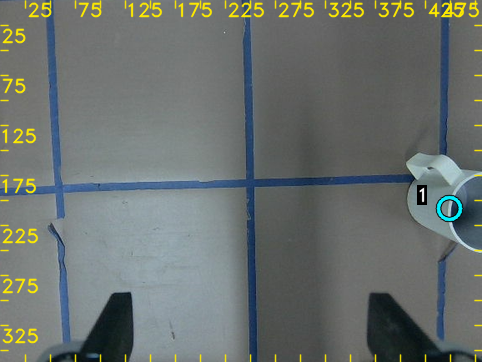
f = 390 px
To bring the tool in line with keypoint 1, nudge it right.
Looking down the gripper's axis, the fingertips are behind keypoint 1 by 23.0 cm.
